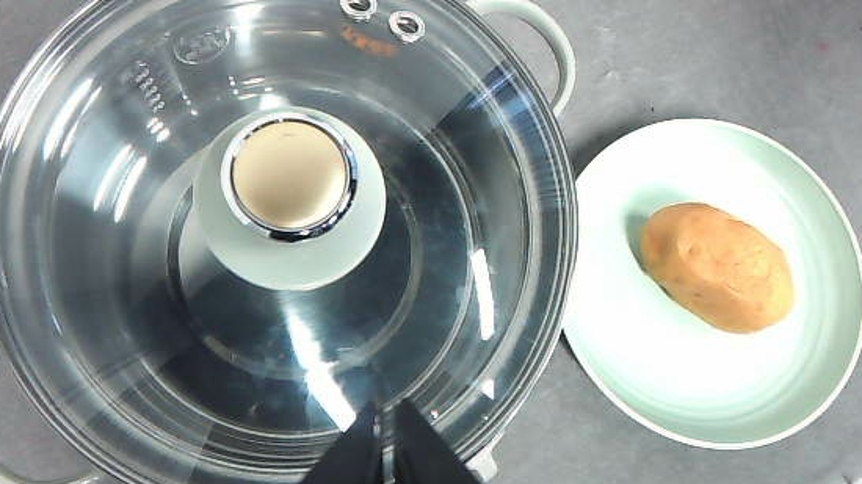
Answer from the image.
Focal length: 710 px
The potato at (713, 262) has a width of 60 millimeters.
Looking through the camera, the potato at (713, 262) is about 416 millimeters away.
